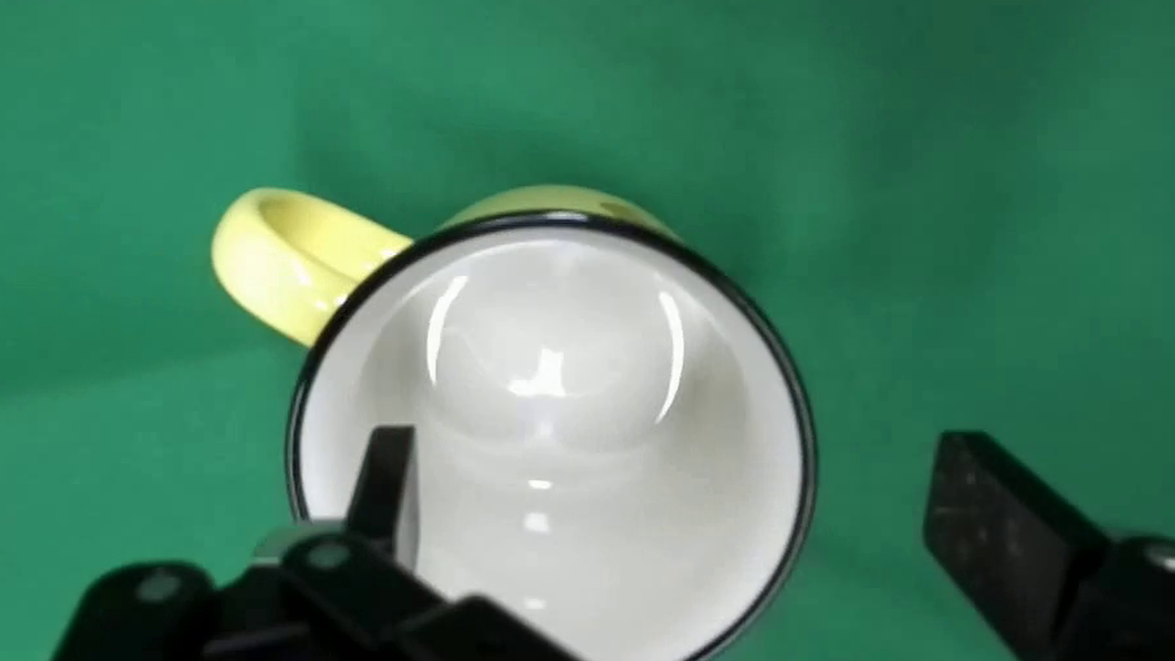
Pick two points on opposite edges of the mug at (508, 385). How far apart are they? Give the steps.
Real size ≈ 12.5 cm
Edges: (212, 242), (807, 530)
Apparent size = √((807 - 212)² + (530 - 242)²) = 661 px
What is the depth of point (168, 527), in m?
0.281
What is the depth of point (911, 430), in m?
0.255
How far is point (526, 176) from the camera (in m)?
0.243
